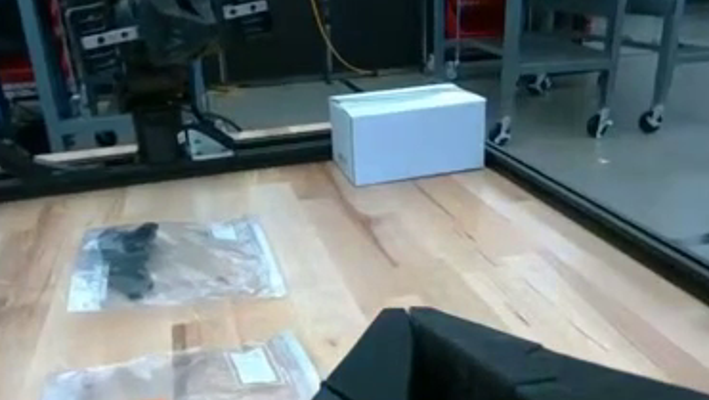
How much distance separates the camera from the surface at (278, 201)?
Answer: 64.5 centimeters
How much distance separates the camera from the surface at (700, 83)?
Answer: 394.4 centimeters
How much distance separates the camera from the surface at (671, 175)?
Answer: 277.2 centimeters
